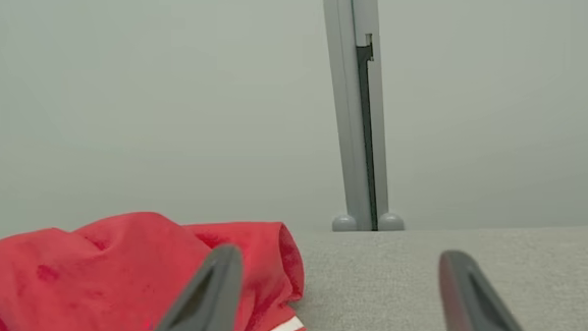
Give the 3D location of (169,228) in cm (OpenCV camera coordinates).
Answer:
(-6.5, 3.4, 26.8)

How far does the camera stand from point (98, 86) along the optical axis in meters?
0.783

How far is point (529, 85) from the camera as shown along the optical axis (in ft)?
2.045

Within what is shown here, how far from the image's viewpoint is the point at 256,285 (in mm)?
281

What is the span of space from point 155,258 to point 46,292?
0.157ft

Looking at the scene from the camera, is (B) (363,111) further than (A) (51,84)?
No

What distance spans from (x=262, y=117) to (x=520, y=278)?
467mm

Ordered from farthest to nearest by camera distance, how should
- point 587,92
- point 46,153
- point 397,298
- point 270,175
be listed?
1. point 46,153
2. point 270,175
3. point 587,92
4. point 397,298

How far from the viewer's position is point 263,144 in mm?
745

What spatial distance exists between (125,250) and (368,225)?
0.548 meters

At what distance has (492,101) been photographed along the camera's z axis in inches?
25.29

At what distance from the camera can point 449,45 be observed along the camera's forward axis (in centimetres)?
63.6

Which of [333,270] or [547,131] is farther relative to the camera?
[547,131]

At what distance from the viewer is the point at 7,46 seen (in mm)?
797

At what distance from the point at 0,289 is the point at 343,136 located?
1.760 ft

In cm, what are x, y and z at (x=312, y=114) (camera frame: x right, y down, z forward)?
(2.6, -7.0, 71.3)

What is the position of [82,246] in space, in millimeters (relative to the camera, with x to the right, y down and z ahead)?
(-99, 39, 241)

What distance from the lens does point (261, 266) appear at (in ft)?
0.926

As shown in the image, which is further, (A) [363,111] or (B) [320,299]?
(A) [363,111]

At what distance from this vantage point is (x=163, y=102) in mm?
764

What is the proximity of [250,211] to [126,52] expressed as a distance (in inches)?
11.15

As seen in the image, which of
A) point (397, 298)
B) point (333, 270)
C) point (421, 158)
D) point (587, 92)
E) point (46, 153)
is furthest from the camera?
point (46, 153)

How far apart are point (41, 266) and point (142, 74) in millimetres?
558
